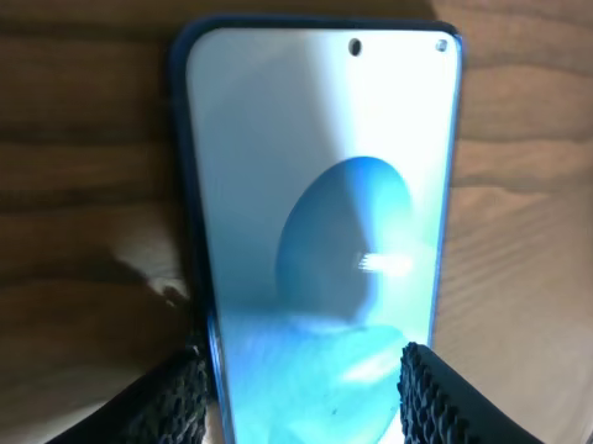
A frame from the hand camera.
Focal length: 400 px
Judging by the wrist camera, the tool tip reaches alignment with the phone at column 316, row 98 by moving up.
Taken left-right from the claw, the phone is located 3 millimetres to the right.
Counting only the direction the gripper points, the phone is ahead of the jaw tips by 17 millimetres.
